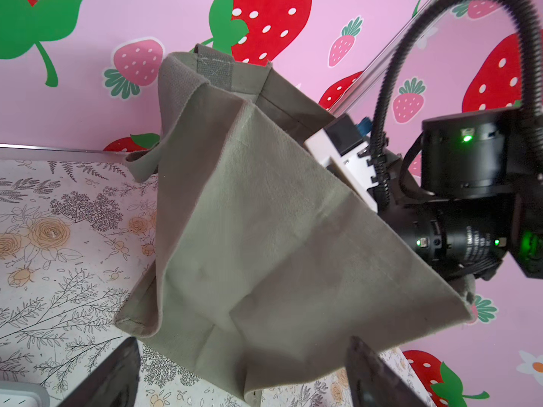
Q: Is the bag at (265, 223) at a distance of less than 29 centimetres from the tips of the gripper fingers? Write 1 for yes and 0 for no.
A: 1
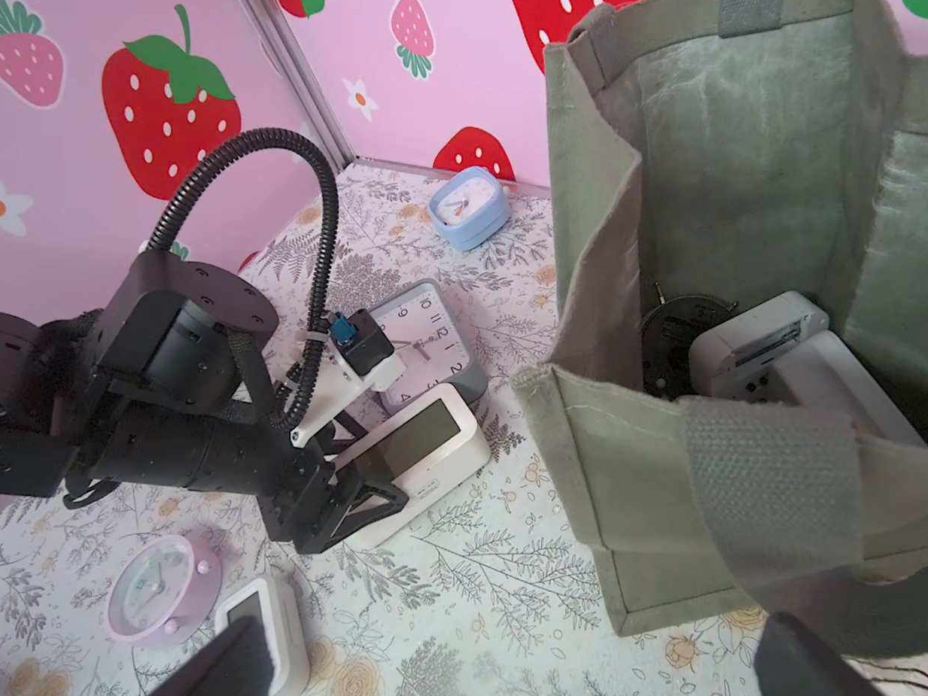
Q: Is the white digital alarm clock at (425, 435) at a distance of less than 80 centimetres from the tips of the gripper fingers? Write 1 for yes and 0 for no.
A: 1
